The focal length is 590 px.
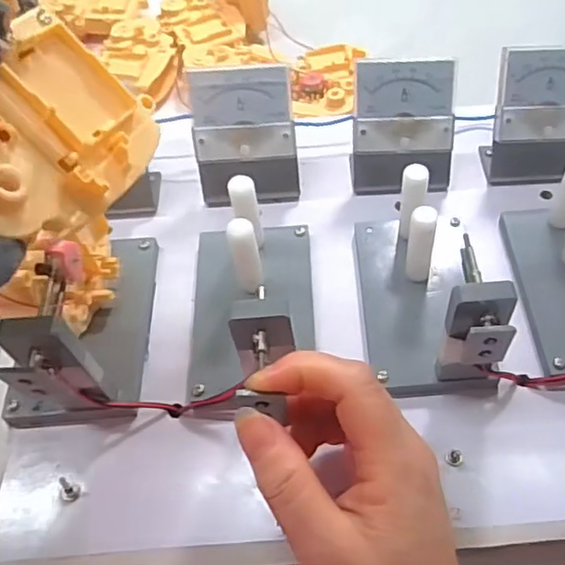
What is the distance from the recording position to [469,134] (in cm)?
43.1

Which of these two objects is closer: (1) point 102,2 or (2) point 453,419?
(2) point 453,419

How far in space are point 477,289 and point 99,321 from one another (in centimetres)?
21.6

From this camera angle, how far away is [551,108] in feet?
1.217

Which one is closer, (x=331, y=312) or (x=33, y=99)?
(x=33, y=99)

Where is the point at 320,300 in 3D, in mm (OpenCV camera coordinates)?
(24, 13, 357)

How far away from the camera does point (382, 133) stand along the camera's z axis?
381 millimetres

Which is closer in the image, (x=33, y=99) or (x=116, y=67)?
(x=33, y=99)

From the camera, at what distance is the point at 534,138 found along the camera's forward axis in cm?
37.5

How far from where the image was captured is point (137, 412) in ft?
1.069

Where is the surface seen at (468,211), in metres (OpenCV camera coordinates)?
(0.126, -0.046, 0.389)

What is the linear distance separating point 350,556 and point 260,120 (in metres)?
0.272

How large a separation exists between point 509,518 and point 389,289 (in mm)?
144

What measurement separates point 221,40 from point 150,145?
1.272ft

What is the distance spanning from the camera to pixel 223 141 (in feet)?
1.284

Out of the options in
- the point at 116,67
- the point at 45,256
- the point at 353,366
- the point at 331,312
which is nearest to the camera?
the point at 353,366

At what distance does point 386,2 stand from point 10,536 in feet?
2.071

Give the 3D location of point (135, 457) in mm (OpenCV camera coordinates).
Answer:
(-76, 93, 314)

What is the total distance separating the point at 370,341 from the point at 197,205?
0.160m

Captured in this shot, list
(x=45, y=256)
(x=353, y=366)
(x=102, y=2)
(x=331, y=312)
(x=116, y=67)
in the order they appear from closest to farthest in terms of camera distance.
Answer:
(x=353, y=366), (x=45, y=256), (x=331, y=312), (x=116, y=67), (x=102, y=2)

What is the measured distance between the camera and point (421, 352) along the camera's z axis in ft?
1.045

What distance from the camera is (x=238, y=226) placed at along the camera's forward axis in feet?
1.061

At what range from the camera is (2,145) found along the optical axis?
0.226 m
